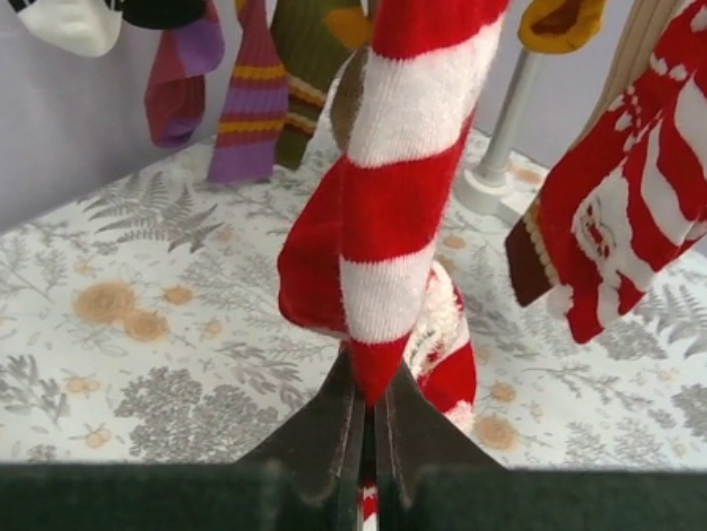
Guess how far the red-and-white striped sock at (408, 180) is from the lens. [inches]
3.4 in.
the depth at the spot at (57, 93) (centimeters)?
54.5 cm.
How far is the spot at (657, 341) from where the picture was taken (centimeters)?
55.1 cm.
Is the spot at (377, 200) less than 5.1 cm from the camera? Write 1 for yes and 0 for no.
0
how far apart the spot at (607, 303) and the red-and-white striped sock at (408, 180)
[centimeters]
23.5 cm.
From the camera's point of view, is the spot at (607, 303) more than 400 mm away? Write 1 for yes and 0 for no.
0
